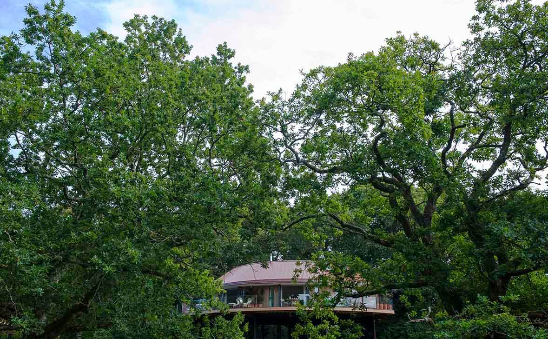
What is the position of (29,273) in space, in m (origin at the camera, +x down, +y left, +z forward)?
(1.69, 3.97, 6.97)

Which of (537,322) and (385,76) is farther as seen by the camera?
(385,76)

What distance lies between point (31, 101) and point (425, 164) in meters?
7.88

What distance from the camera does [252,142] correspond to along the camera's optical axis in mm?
9732

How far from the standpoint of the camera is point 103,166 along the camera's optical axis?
8.08 m

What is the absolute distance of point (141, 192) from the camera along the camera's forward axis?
7.83 meters

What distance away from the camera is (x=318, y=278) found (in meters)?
9.94

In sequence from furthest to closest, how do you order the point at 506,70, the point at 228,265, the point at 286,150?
1. the point at 228,265
2. the point at 286,150
3. the point at 506,70

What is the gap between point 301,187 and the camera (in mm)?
9441

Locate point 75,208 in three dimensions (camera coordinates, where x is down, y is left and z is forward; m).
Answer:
(0.82, 4.18, 9.02)

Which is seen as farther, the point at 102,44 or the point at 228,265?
the point at 228,265

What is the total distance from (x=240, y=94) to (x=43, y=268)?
212 inches

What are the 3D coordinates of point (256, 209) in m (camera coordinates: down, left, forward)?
(0.86, 0.38, 9.23)

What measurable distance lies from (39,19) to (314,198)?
6.76 metres

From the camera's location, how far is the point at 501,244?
7.54 m

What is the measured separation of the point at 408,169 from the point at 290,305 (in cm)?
1324

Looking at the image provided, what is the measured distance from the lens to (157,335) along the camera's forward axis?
29.7 feet

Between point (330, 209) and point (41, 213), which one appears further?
point (330, 209)

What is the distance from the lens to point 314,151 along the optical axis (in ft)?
31.0

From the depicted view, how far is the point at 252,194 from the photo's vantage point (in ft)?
30.3

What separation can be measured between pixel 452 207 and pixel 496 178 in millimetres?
1168

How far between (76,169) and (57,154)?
625mm

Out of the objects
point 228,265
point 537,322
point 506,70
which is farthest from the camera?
point 228,265
